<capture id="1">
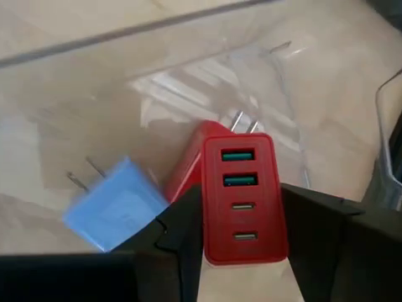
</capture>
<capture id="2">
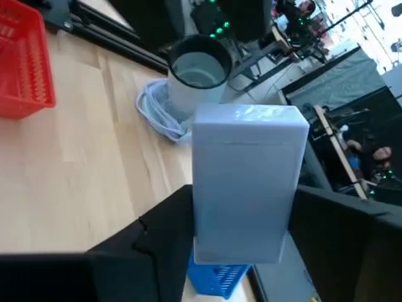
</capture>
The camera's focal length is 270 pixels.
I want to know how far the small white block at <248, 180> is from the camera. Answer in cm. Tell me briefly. Roughly 9.0 centimeters from the viewpoint.
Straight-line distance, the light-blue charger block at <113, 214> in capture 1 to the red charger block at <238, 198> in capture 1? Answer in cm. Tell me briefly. Roughly 8.9 centimeters in a straight line.
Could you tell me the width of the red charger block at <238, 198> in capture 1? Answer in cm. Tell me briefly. Around 2.7 centimeters across.
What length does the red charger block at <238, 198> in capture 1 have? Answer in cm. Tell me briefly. Roughly 4.4 centimeters.
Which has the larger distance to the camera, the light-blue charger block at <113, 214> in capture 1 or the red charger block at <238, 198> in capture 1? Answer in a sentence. The light-blue charger block is deeper.
